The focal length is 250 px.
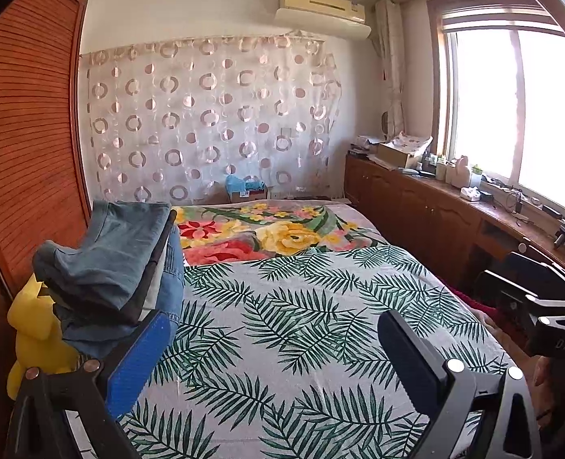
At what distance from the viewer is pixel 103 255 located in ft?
0.80

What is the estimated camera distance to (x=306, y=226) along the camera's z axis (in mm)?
1284

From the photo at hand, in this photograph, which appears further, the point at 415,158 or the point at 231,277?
the point at 415,158

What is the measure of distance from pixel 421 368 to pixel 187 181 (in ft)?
7.20

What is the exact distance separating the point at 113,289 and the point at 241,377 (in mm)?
183

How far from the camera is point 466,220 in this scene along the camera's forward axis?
3.801ft

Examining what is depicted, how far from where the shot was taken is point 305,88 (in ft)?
6.33

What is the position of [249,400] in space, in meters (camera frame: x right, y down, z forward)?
(-0.036, 0.194, 0.235)

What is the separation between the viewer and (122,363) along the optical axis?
61 mm

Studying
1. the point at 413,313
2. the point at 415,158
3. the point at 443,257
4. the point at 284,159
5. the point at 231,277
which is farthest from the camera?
the point at 284,159

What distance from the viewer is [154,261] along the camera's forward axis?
299 mm

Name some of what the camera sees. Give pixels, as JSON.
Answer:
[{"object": "yellow plush toy", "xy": [37, 340]}]

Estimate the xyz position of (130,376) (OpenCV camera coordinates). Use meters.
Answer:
(-0.052, 0.050, 0.064)

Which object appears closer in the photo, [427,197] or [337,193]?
[427,197]

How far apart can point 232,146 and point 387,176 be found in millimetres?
1287

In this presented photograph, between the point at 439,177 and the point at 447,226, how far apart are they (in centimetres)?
50.8

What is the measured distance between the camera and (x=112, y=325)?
22.6cm

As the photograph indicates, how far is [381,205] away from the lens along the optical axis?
6.265 ft
